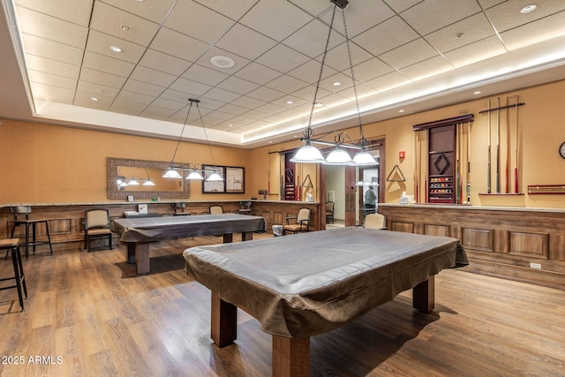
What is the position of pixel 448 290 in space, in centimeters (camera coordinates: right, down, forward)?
(214, 132, 350)

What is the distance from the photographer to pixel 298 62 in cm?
388

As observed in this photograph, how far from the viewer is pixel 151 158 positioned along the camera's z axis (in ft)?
24.6

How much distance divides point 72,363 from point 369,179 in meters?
10.3

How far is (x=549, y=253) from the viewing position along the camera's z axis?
367 centimetres

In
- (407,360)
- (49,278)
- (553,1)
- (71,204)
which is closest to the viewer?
(407,360)

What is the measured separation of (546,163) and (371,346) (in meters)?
3.74

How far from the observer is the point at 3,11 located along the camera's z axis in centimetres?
229

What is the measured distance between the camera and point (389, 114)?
17.4 feet

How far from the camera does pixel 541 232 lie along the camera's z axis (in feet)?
12.2

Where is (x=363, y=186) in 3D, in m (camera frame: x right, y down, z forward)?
(3.02, -0.07, 10.14)

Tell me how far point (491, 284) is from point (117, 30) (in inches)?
226

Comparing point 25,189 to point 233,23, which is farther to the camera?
point 25,189

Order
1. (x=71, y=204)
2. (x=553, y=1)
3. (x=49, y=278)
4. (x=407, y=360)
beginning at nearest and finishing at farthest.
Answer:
1. (x=407, y=360)
2. (x=553, y=1)
3. (x=49, y=278)
4. (x=71, y=204)

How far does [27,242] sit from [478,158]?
320 inches

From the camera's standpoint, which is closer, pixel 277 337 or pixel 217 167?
pixel 277 337

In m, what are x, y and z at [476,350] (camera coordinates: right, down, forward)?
(1.56, 1.30, 2.19)

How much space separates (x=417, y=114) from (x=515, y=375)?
4.42 metres

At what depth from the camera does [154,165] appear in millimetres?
7496

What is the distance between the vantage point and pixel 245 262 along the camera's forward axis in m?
1.94

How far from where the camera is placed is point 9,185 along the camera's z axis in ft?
18.7

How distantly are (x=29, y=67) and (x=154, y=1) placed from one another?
2.86 m

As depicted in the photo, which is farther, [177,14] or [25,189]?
[25,189]
